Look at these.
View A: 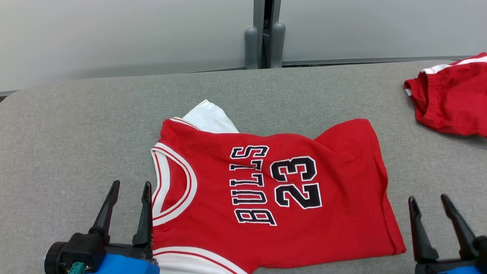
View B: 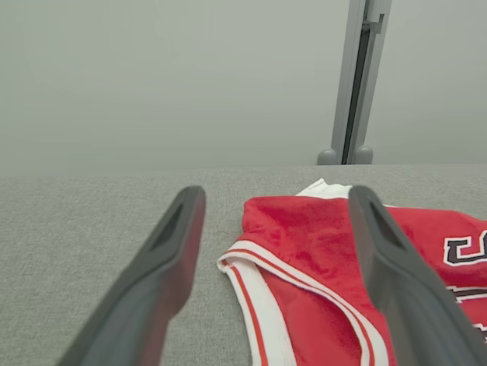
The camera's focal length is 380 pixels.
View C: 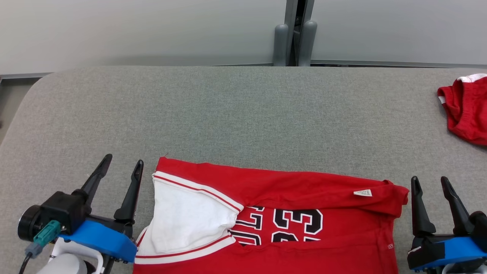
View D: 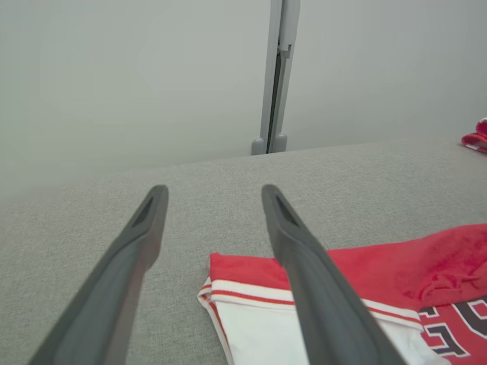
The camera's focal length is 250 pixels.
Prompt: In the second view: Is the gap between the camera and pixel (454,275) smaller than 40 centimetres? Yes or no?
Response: Yes

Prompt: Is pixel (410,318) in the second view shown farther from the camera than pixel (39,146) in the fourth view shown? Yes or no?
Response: No

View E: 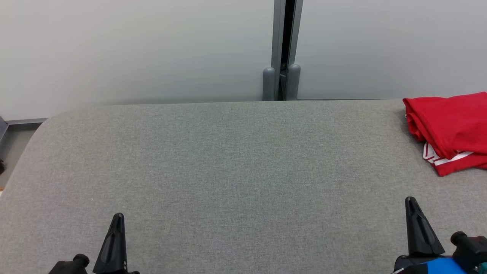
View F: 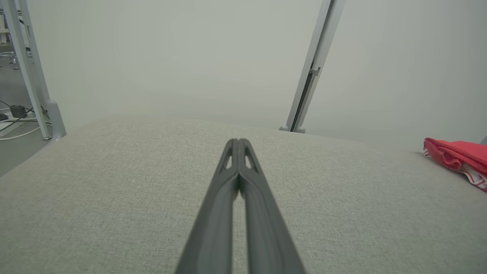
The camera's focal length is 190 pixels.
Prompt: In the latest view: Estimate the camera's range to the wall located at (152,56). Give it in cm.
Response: 69.7 centimetres

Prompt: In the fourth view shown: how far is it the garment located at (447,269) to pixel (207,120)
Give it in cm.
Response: 61.3 centimetres

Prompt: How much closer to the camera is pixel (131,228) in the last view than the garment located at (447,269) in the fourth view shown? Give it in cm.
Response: 5.3 centimetres

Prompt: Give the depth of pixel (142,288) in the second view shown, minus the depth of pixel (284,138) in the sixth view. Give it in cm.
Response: -37.7 centimetres

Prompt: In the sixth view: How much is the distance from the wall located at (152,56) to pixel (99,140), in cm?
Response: 46.7 centimetres

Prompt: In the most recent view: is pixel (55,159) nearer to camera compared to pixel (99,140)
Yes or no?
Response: Yes

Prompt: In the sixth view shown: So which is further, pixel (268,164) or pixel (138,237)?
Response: Pixel (268,164)

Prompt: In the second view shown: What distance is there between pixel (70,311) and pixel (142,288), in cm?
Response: 20.7 centimetres

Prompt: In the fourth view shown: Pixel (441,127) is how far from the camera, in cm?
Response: 100.0 centimetres

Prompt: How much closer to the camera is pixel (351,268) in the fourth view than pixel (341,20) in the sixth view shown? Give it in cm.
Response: 40.1 centimetres

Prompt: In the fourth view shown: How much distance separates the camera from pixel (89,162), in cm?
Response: 67.9 centimetres

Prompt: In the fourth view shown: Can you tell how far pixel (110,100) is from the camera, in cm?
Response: 60.2 centimetres

